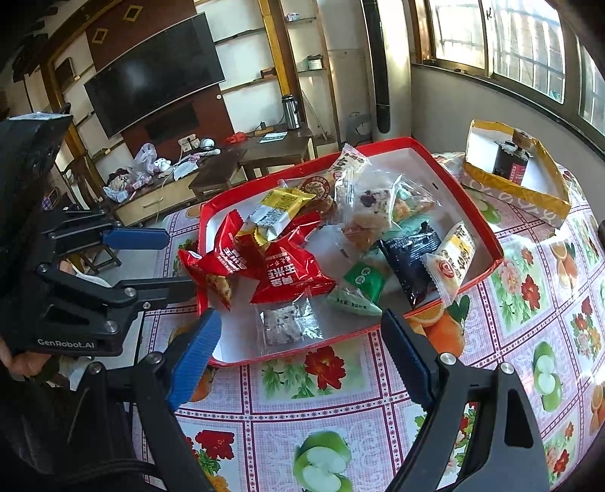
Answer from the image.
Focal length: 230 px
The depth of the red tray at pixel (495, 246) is one hundred sixty-two millimetres.
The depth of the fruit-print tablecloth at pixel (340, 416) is one hundred fifty-five millimetres.
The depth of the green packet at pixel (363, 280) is one hundred eighty millimetres.
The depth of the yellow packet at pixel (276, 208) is two hundred eight millimetres.
